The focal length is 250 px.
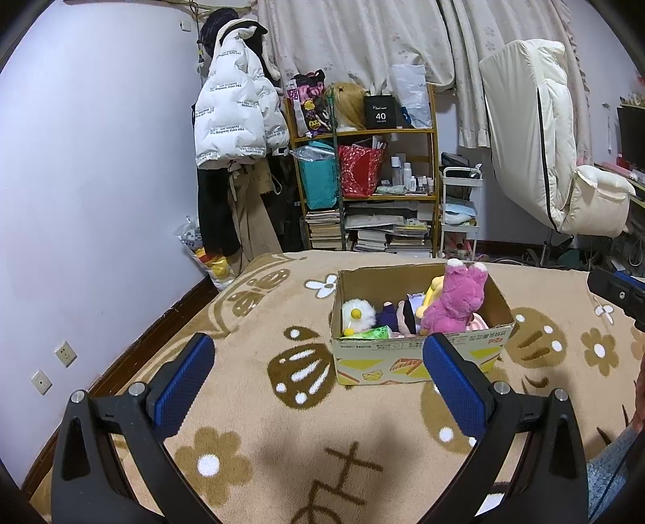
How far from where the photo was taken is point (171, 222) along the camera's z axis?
1.129 m

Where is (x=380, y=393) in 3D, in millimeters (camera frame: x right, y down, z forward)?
(88, 185, 311)

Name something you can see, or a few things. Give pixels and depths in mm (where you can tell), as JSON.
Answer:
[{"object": "white cart", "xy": [460, 210], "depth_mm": 1056}, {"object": "lilac wall", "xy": [100, 201]}, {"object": "cream chair", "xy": [556, 161]}, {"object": "pink plush", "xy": [455, 302], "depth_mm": 263}, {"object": "cardboard box", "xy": [419, 362]}, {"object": "cluttered shelf", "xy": [367, 181], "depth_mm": 1131}]

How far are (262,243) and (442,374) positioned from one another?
4.187ft

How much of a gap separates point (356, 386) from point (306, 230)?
1.058m

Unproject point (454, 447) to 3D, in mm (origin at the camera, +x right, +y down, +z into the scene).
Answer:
(170, 232, 213)

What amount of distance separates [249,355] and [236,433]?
0.146m

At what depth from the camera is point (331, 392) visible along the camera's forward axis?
326 mm

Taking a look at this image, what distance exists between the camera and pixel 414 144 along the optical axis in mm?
1197

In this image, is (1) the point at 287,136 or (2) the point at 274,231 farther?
(2) the point at 274,231

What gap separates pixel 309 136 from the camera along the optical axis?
108.6 cm

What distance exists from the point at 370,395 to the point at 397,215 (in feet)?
3.501

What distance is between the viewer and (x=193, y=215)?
124.7 cm

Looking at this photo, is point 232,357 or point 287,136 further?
point 287,136

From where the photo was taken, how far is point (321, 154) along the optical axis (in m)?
1.078

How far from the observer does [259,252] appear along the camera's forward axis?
4.350 feet

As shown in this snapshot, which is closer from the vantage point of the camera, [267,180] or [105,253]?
[105,253]

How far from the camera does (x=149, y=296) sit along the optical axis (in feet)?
3.401
